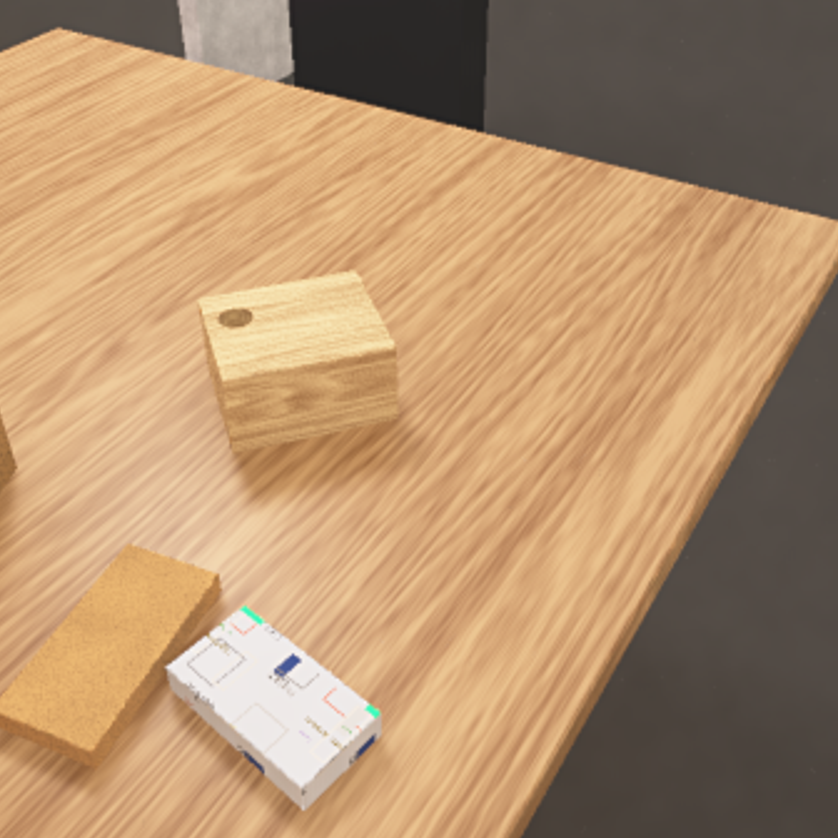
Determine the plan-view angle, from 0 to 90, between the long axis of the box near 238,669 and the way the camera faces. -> 49 degrees
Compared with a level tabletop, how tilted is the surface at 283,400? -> 90 degrees
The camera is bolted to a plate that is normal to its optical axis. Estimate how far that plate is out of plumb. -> 41 degrees
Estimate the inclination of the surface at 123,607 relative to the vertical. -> 90 degrees
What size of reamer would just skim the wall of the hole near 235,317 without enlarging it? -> 0.027 m
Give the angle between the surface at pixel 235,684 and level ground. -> 0 degrees
